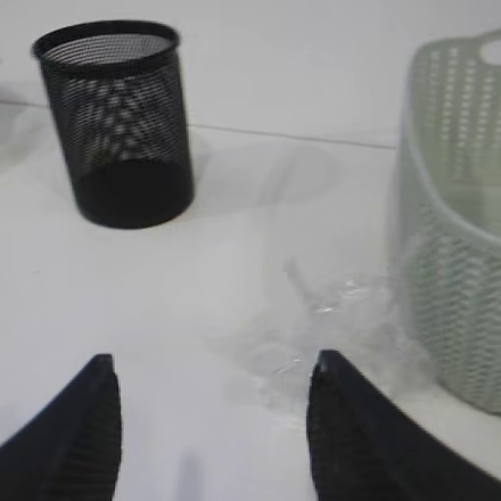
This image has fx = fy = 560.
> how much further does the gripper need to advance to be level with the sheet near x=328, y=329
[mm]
About 126 mm.
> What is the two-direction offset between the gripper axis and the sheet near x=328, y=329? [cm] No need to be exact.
6 cm to the right / 7 cm down.
